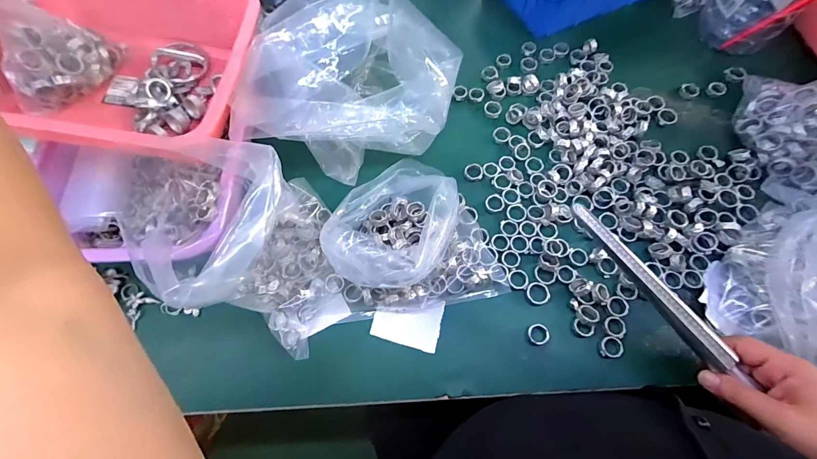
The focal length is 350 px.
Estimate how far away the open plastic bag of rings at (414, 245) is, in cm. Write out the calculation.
Edges: (400, 160), (476, 299)
True size across the line of sight ≈ 17.0 cm
Apparent size = sqrt((476 - 400)^2 + (299 - 160)^2) = 158 px
Distance = focal length * true size / apparent size = 350 * 17.0 / 158 = 37.7 cm
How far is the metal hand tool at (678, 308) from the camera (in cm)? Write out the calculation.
Edges: (573, 204), (760, 391)
True size across the line of sight ≈ 22.7 cm
Apparent size = sqrt((760 - 573)^2 + (391 - 204)^2) = 264 px
Distance = focal length * true size / apparent size = 350 * 22.7 / 264 = 30.1 cm
